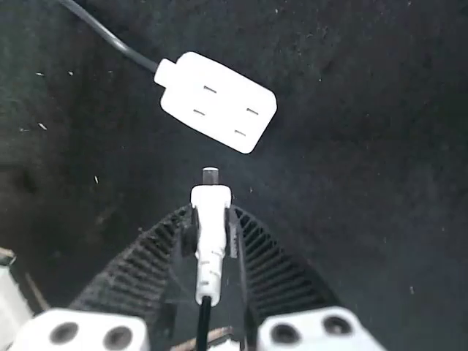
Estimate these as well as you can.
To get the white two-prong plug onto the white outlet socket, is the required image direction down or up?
up

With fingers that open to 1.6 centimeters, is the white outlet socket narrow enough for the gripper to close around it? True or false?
false

